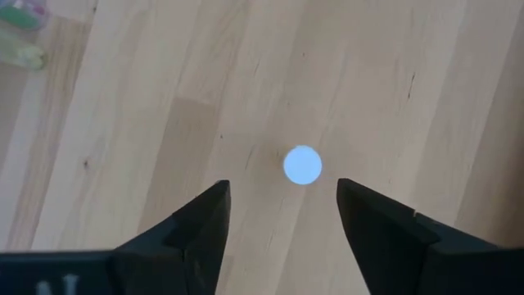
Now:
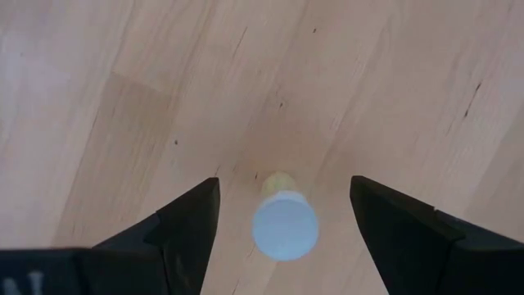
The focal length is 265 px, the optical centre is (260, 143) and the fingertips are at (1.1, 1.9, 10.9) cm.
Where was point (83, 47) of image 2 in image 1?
[155, 79]
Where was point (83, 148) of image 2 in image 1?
[158, 149]
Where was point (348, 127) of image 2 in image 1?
[332, 118]
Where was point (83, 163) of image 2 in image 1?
[159, 159]
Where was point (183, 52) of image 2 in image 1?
[221, 77]
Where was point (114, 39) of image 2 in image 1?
[175, 73]
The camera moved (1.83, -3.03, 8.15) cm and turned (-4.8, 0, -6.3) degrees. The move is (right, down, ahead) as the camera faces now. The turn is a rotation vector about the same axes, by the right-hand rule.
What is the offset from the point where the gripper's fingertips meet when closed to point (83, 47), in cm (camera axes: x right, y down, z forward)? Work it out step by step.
Same point in image 1: (155, 79)
Lens distortion: small
Without the rotation = (155, 79) rotated by (4.8, 0, 6.3) degrees = (161, 43)
Disparity in x = 161 - 83 = 78 px
Pixels from centre = 161 - 260 = -99 px
Depth = (focal length × move right - pixels from centre × move ahead) / disparity = (265 × 1.83 - (-99) × 8.15) / 78 = (484.95 - (-806.85)) / 78 = 1291.8 / 78 = 16.6 cm
Right of the camera ≈ -11.3 cm
Down from the camera ≈ -6.1 cm
From the fingertips = (right, down, depth) - fingertips = (-11.3, -6.1, 16.6) - (1.1, 1.9, 10.9) = (-12.4, -8.0, 5.7) cm
Between the fingers? no
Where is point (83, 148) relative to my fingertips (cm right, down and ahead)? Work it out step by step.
Same point in image 1: (158, 149)
Lens distortion: small
Without the rotation = (158, 149) rotated by (4.8, 0, 6.3) degrees = (159, 116)
Disparity in x = 159 - 83 = 76 px
Pixels from centre = 159 - 260 = -101 px
Depth = (focal length × move right - pixels from centre × move ahead) / disparity = (265 × 1.83 - (-101) × 8.15) / 76 = (484.95 - (-823.15)) / 76 = 1308.1 / 76 = 17.2 cm
Right of the camera ≈ -11.7 cm
Down from the camera ≈ 0.3 cm
From the fingertips = (right, down, depth) - fingertips = (-11.7, 0.3, 17.2) - (1.1, 1.9, 10.9) = (-12.8, -1.6, 6.3) cm
Between the fingers? no
